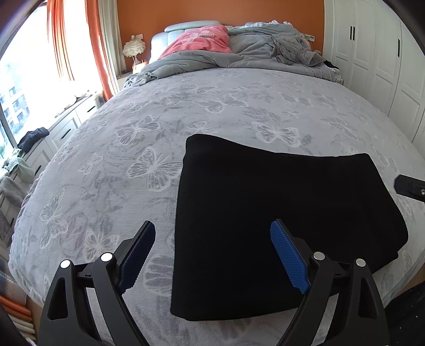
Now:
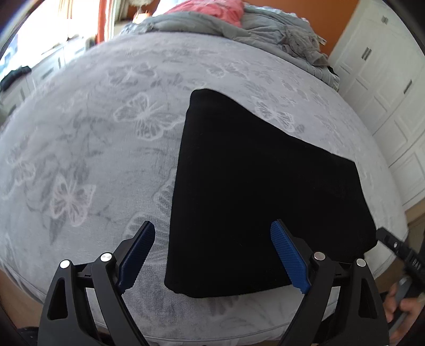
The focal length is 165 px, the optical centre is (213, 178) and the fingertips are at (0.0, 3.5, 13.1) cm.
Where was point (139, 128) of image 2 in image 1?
[149, 181]
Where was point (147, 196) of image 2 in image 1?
[161, 240]
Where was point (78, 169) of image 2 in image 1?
[103, 223]
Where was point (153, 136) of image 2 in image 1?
[162, 186]
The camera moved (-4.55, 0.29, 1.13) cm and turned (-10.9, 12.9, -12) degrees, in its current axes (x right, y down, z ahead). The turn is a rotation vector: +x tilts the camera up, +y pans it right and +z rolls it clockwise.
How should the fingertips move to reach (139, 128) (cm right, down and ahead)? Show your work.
Same point in image 1: (149, 181)
Lens distortion: too large to triangulate
Depth by eye ≈ 20.5 cm
Right of the camera ≈ -10.3 cm
Down from the camera ≈ -7.0 cm
Offset = (right, down, depth) - fingertips = (-10.3, -7.0, 20.5) - (0.0, 3.5, 13.1) = (-10.3, -10.5, 7.4) cm
Between the fingers? no
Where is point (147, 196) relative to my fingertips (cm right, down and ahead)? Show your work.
Same point in image 1: (161, 240)
Lens distortion: small
Corrected for the turn = (161, 240) rotated by (10.9, -12.9, 12) degrees = (110, 194)
Disparity in x = 110 - 147 = -37 px
Pixels from centre = 110 - 213 = -103 px
Depth = (focal length · move right - pixels from centre · move ahead) / disparity = (165 · (-4.55) - (-103) · 1.13) / (-37) = (-750.75 - (-116.39)) / (-37) = -634.36 / (-37) = 17.1 cm
Right of the camera ≈ -7.3 cm
Down from the camera ≈ 2.0 cm
Offset = (right, down, depth) - fingertips = (-7.3, 2.0, 17.1) - (0.0, 3.5, 13.1) = (-7.3, -1.5, 4.0) cm
Between the fingers? no
